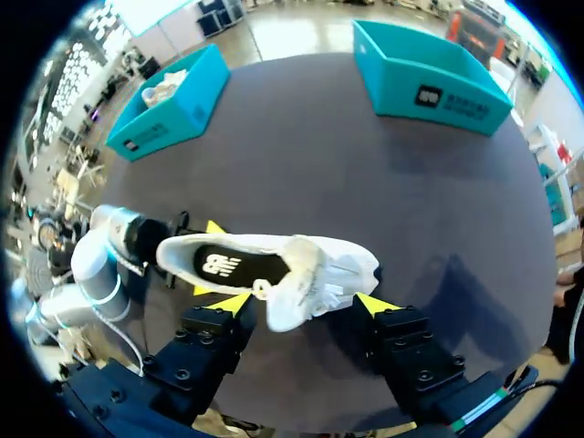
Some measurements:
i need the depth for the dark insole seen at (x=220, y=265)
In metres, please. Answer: The depth is 0.261 metres.
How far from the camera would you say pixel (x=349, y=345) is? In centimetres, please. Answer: Pixel (x=349, y=345) sits about 24.5 centimetres away.
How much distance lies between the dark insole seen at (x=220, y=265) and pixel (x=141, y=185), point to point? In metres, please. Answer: About 0.400 metres.
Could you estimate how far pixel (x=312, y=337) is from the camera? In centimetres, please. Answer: That's 25.6 centimetres.
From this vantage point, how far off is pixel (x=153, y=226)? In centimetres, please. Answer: Depth: 23.0 centimetres.
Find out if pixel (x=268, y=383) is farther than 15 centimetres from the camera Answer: Yes.
